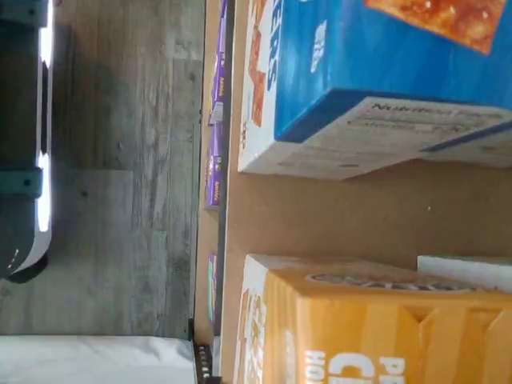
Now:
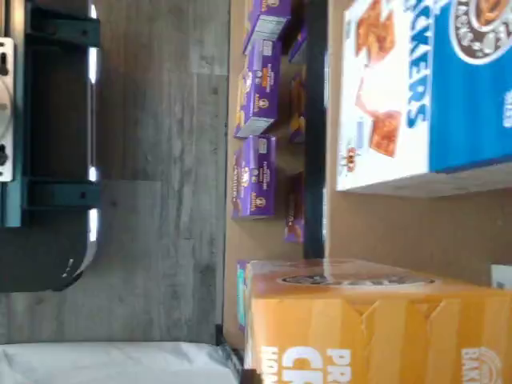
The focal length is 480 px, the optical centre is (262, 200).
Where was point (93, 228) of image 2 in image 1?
[42, 217]
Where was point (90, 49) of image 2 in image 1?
[41, 30]
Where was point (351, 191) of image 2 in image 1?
[249, 172]
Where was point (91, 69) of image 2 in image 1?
[43, 51]
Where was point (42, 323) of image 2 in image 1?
[9, 315]
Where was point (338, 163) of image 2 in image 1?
[240, 141]
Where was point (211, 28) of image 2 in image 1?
[187, 12]
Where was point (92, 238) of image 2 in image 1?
[42, 228]
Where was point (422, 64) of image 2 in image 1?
[278, 12]
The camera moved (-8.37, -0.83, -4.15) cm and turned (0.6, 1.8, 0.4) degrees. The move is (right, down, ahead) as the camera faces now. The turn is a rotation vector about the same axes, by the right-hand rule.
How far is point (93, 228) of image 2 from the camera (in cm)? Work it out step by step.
In image 1: (42, 217)
Lens distortion: small
Without the rotation = (42, 217) rotated by (-0.6, -1.8, -0.4) degrees = (24, 224)
Shift in x = 24 - 93 = -69 px
Pixels from centre = 24 - 262 = -238 px
Depth = (focal length · move right - pixels from centre · move ahead) / shift = (480 · (-8.37) - (-238) · (-4.15)) / (-69) = (-4017.6 - 987.7) / (-69) = -5005.3 / (-69) = 72.5 cm
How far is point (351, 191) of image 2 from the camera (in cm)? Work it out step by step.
In image 1: (249, 172)
Lens distortion: small
Without the rotation = (249, 172) rotated by (-0.6, -1.8, -0.4) degrees = (234, 177)
Shift in x = 234 - 351 = -117 px
Pixels from centre = 234 - 262 = -28 px
Depth = (focal length · move right - pixels from centre · move ahead) / shift = (480 · (-8.37) - (-28) · (-4.15)) / (-117) = (-4017.6 - 116.2) / (-117) = -4133.8 / (-117) = 35.3 cm
